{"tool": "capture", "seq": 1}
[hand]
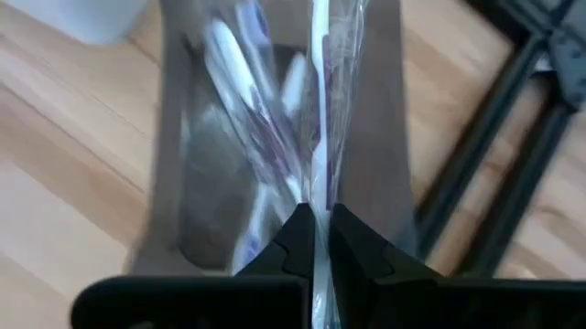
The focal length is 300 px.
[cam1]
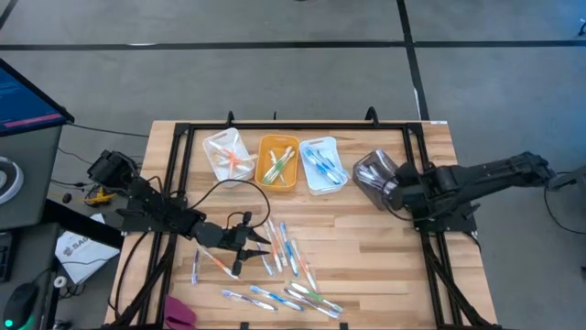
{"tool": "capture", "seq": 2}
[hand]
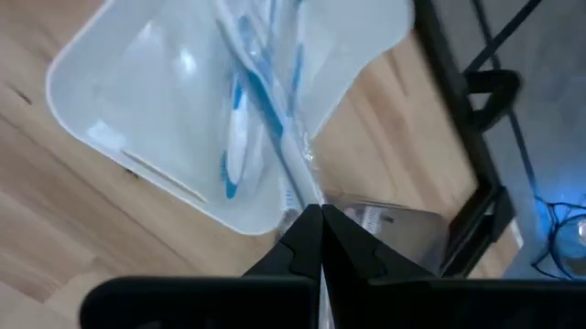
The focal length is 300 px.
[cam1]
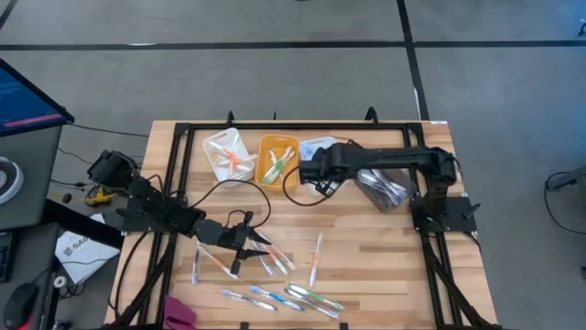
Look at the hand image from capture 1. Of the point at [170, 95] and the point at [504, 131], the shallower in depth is the point at [170, 95].
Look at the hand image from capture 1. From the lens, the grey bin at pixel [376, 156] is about 24.7 cm away.
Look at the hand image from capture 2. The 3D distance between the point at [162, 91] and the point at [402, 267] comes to 20.6 cm.
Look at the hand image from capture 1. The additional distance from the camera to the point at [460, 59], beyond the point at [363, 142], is 3.8 cm.
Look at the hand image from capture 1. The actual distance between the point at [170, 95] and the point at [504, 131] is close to 29.2 cm.
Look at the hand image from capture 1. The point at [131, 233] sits 19.9 cm from the camera.
